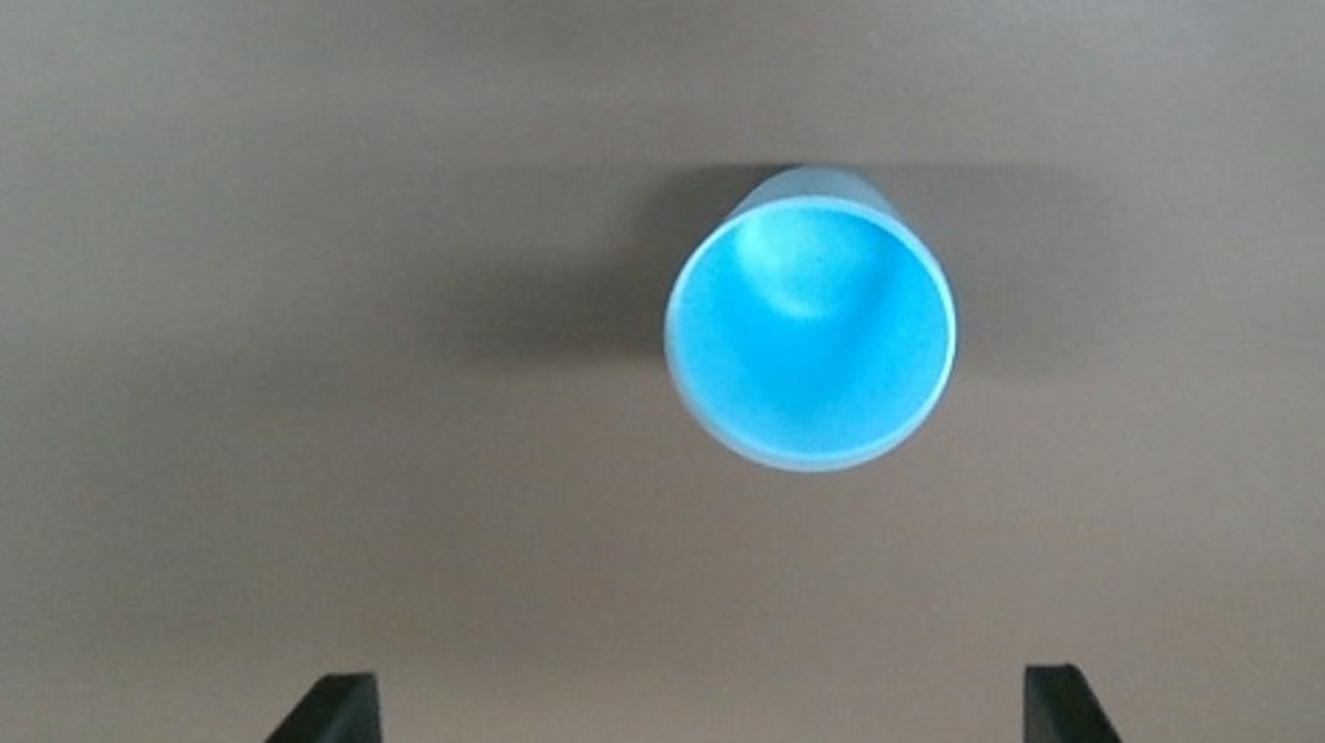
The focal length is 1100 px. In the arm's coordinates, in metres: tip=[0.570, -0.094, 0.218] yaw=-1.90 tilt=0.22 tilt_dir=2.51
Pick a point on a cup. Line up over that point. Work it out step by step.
Cup: pixel (812, 329)
Where the gripper would land: (780, 258)
Offset right in the image ≈ 0.011 m
Offset up in the image ≈ -0.022 m
Image right, in the arm's axes = (cos(yaw), sin(yaw)) = (cos(-1.90), sin(-1.90)) = (-0.323, -0.946)
Image up, in the arm's axes = (-sin(yaw), cos(yaw)) = (0.946, -0.323)
Move = offset right * image right + offset up * image up = 0.011 * (-0.323, -0.946) + (-0.022) * (0.946, -0.323) = (-0.024, -0.003) m
Goal = tip + move = (0.570, -0.094) + (-0.024, -0.003) = (0.546, -0.097) m
Length of the move = sqrt((-0.024)^2 + (-0.003)^2) = 0.024 m
Lined up before moving (within 0.02 m)? 0.024 >= 0.02, so no
